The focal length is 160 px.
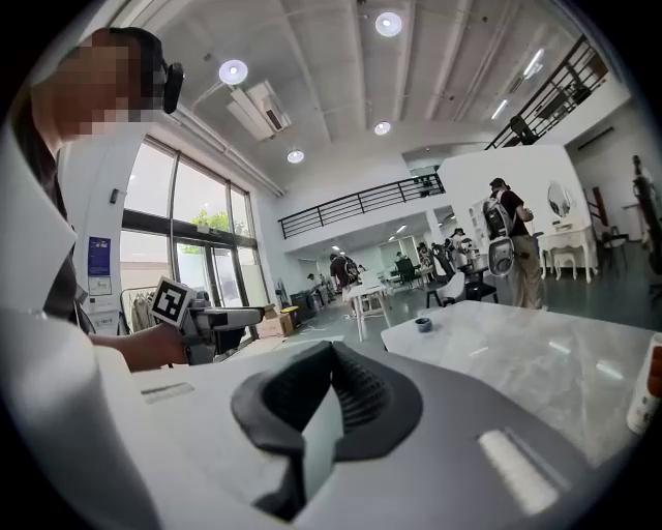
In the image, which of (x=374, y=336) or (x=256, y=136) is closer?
(x=374, y=336)

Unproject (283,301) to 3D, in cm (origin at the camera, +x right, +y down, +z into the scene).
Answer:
(-147.9, 119.9, 471.1)

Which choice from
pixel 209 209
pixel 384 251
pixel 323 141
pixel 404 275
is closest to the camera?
pixel 209 209

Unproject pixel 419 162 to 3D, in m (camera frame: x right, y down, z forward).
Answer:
(4.371, -5.030, 6.342)

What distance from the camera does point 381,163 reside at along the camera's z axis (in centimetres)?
523.8

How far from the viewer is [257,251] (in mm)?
4698

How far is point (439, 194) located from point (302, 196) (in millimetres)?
5290

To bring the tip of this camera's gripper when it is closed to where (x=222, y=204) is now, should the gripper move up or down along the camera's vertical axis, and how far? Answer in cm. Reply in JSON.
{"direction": "up", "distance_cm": 169.8}

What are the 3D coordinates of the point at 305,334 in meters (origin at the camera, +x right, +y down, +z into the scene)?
(-0.591, 1.657, 3.419)

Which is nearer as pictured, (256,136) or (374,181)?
(256,136)

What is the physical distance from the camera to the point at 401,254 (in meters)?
8.417

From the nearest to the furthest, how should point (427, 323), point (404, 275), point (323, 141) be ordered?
1. point (427, 323)
2. point (404, 275)
3. point (323, 141)

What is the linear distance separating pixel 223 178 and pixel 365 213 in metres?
4.669

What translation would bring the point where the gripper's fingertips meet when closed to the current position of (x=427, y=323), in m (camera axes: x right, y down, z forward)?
(0.490, 0.247, 0.576)

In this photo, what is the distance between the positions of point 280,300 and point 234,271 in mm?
1677

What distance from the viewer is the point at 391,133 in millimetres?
5078

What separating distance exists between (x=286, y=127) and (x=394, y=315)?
6484mm

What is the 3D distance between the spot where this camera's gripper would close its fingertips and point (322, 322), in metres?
4.298

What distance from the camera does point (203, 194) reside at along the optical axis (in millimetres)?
3041

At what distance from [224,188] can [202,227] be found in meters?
1.776

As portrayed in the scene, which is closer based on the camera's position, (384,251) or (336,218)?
(336,218)

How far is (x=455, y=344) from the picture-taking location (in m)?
0.490

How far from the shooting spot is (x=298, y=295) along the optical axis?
4.909 meters

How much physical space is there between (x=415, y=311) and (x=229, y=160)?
19.963ft

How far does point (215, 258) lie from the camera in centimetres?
313.1

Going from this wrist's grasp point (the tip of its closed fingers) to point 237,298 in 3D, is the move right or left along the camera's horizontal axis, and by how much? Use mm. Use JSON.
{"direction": "left", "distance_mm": 2318}

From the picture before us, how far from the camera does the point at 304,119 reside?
409.0 cm
